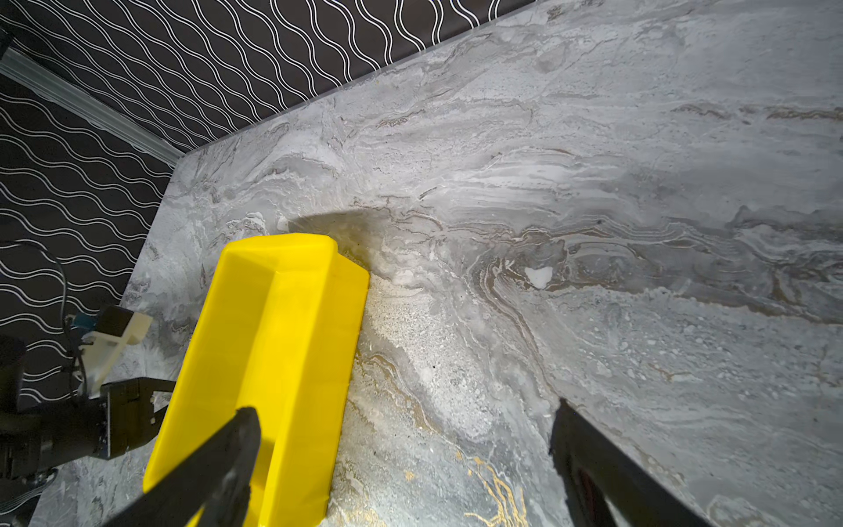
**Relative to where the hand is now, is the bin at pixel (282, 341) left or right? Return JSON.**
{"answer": "left"}

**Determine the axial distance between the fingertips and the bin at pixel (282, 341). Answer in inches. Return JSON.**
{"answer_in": 8.4}

